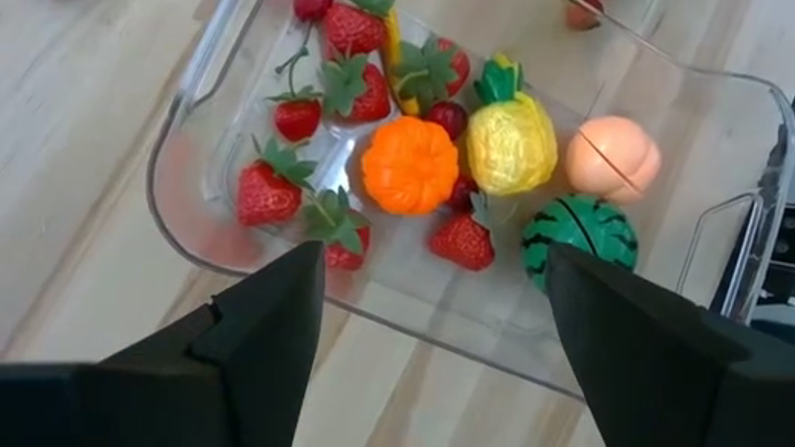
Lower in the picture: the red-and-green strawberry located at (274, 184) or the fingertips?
The fingertips.

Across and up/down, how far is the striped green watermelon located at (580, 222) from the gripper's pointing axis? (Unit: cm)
8.7 right and 5.5 down

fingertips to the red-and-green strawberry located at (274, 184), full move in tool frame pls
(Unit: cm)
6.8 left, 3.0 down and 12.7 forward

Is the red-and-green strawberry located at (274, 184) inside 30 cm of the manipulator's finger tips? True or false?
True.

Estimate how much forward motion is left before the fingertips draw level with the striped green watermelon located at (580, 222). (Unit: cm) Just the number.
13.8

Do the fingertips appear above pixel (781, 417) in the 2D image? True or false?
True.

